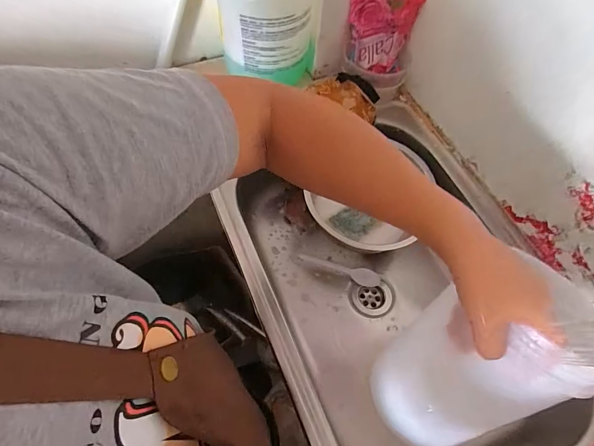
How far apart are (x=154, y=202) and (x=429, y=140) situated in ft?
1.672

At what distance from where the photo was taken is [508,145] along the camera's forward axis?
2.304ft

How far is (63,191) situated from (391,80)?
1.779ft

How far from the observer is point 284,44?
0.547 metres

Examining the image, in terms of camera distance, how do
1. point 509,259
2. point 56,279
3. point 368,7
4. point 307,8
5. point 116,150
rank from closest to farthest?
point 56,279
point 116,150
point 509,259
point 307,8
point 368,7

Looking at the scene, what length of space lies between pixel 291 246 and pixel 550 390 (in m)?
0.414

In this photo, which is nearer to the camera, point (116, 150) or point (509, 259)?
point (116, 150)

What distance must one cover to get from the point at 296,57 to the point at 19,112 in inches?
19.46

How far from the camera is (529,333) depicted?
0.923 feet

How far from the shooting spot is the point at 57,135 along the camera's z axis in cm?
16.7

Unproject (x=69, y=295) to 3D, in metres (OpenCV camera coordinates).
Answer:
(-0.111, 0.036, 0.163)

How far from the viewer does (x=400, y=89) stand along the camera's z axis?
618mm

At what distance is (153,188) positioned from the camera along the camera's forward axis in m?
0.212

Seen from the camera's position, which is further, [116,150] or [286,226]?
[286,226]

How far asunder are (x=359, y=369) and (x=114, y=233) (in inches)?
17.72

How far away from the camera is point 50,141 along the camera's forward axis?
164 mm

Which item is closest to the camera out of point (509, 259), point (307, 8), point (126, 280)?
point (126, 280)

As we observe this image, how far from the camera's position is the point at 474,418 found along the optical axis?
0.346 m

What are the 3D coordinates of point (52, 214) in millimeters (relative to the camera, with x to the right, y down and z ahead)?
(-117, -3, 163)

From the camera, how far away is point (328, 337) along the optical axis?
0.552 m

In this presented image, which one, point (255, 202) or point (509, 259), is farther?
point (255, 202)

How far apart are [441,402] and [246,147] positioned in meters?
0.327

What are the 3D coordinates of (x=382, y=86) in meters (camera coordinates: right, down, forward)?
(0.142, -0.224, 0.593)
